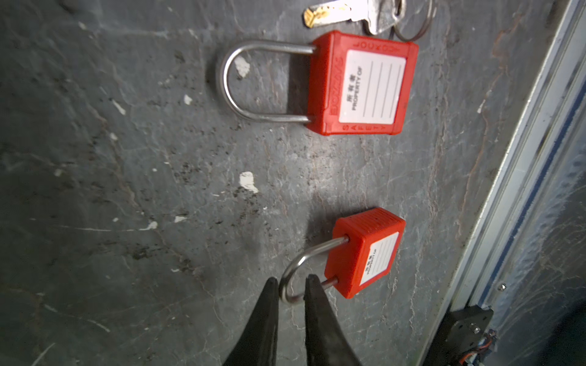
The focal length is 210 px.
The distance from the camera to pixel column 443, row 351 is 9.9 in.
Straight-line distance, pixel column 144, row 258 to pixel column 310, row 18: 5.4 in.
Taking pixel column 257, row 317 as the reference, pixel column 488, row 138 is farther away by 3.4 in.
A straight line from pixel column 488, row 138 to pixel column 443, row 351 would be 9.9 in long.
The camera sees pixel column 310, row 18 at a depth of 3.6 in.
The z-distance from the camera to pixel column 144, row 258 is 4.2 in.
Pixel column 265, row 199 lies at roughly 4.5 in from the camera.
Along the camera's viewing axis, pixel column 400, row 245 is 6.4 in out.
